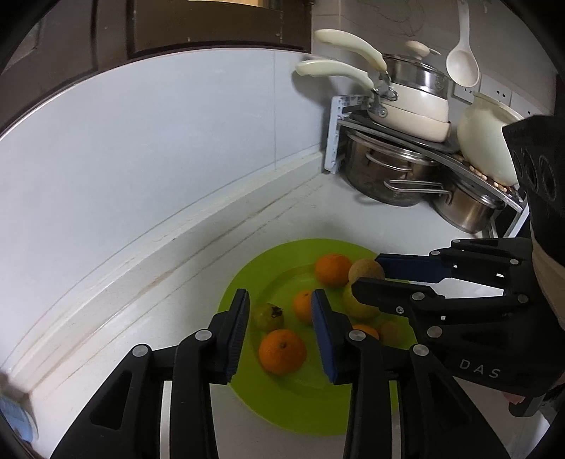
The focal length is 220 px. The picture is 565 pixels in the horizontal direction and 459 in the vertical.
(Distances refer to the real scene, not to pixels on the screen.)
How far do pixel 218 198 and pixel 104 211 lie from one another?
0.152 meters

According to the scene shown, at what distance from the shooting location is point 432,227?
32.2 cm

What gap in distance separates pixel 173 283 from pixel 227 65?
27.0 cm

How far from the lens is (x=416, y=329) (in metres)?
0.078

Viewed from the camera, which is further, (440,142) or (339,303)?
(440,142)

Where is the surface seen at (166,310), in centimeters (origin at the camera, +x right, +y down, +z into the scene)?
(-13.0, 8.2, 21.6)

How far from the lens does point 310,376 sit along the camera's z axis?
16.7 cm

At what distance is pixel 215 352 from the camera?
0.234 ft

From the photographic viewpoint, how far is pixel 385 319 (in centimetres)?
20.1

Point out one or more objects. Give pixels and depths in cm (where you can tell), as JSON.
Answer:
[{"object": "cream jar", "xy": [484, 141]}, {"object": "pale ladle", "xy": [463, 63]}, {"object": "metal rack", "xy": [395, 136], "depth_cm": 28.3}]

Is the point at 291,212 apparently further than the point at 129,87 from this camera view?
Yes

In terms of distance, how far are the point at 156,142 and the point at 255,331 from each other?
21.3 cm

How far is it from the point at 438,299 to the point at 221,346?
10.0cm

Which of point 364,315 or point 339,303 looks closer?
point 364,315

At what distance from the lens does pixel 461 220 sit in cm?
30.8

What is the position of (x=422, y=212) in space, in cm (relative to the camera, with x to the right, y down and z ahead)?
(27.6, -5.3, 35.4)

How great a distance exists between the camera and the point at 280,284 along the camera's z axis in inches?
9.36

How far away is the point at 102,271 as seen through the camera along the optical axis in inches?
7.19
